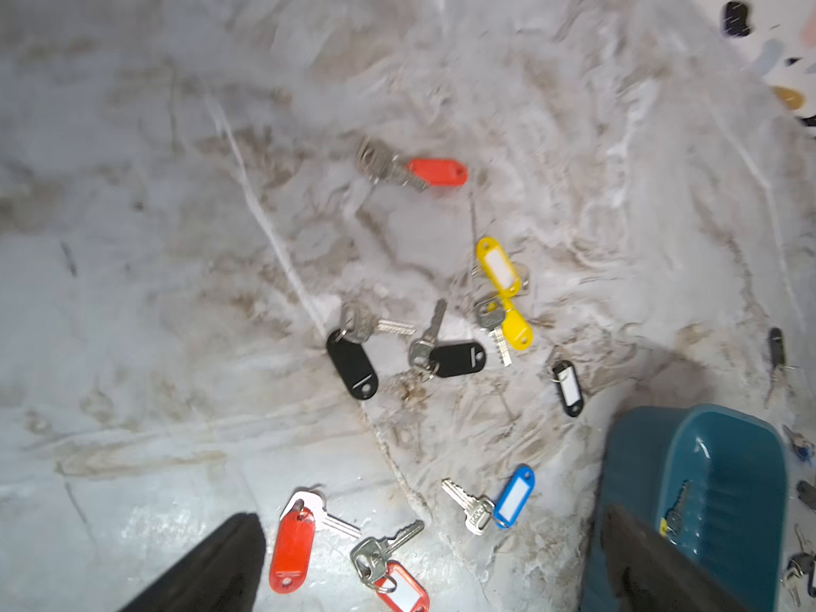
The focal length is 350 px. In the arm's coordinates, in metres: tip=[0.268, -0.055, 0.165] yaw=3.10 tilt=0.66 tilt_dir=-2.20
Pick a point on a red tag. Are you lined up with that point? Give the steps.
Red tag: at (293, 546)
Spot straight below the gripper: (343, 424)
Offset right in the picture ~ -0.029 m
Offset up in the picture ~ -0.067 m
Picture right, in the arm's axes = (cos(yaw), sin(yaw)) = (cos(3.10), sin(3.10)) = (-0.999, 0.042)
Picture up, in the arm's axes = (-sin(yaw), cos(yaw)) = (-0.042, -0.999)
Move = offset right * picture right + offset up * picture up = -0.029 * (-0.999, 0.042) + (-0.067) * (-0.042, -0.999) = (0.032, 0.066) m
Goal = tip + move = (0.268, -0.055) + (0.032, 0.066) = (0.300, 0.011) m
Distance to move = sqrt(0.032**2 + 0.066**2) = 0.073 m
Lined up (within 0.02 m)? 0.073 >= 0.02, so no
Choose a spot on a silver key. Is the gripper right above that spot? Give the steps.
Silver key: at (314, 502)
Spot straight below the gripper: (343, 424)
Offset right in the picture ~ -0.017 m
Offset up in the picture ~ -0.046 m
Picture right, in the arm's axes = (cos(yaw), sin(yaw)) = (cos(3.10), sin(3.10)) = (-0.999, 0.042)
Picture up, in the arm's axes = (-sin(yaw), cos(yaw)) = (-0.042, -0.999)
Move = offset right * picture right + offset up * picture up = -0.017 * (-0.999, 0.042) + (-0.046) * (-0.042, -0.999) = (0.019, 0.045) m
Goal = tip + move = (0.268, -0.055) + (0.019, 0.045) = (0.287, -0.010) m
Distance to move = sqrt(0.019**2 + 0.045**2) = 0.049 m
Lined up (within 0.02 m)? 0.049 >= 0.02, so no
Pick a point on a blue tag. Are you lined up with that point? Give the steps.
Blue tag: at (513, 498)
Spot straight below the gripper: (343, 424)
Offset right in the picture ~ 0.132 m
Offset up in the picture ~ -0.063 m
Picture right, in the arm's axes = (cos(yaw), sin(yaw)) = (cos(3.10), sin(3.10)) = (-0.999, 0.042)
Picture up, in the arm's axes = (-sin(yaw), cos(yaw)) = (-0.042, -0.999)
Move = offset right * picture right + offset up * picture up = 0.132 * (-0.999, 0.042) + (-0.063) * (-0.042, -0.999) = (-0.129, 0.068) m
Goal = tip + move = (0.268, -0.055) + (-0.129, 0.068) = (0.139, 0.013) m
Distance to move = sqrt((-0.129)**2 + 0.068**2) = 0.146 m
Lined up (within 0.02 m)? 0.146 >= 0.02, so no
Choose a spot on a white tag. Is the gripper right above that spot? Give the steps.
White tag: at (570, 386)
Spot straight below the gripper: (343, 424)
Offset right in the picture ~ 0.187 m
Offset up in the picture ~ 0.017 m
Picture right, in the arm's axes = (cos(yaw), sin(yaw)) = (cos(3.10), sin(3.10)) = (-0.999, 0.042)
Picture up, in the arm's axes = (-sin(yaw), cos(yaw)) = (-0.042, -0.999)
Move = offset right * picture right + offset up * picture up = 0.187 * (-0.999, 0.042) + 0.017 * (-0.042, -0.999) = (-0.188, -0.009) m
Goal = tip + move = (0.268, -0.055) + (-0.188, -0.009) = (0.080, -0.064) m
Distance to move = sqrt((-0.188)**2 + (-0.009)**2) = 0.188 m
Lined up (within 0.02 m)? 0.188 >= 0.02, so no
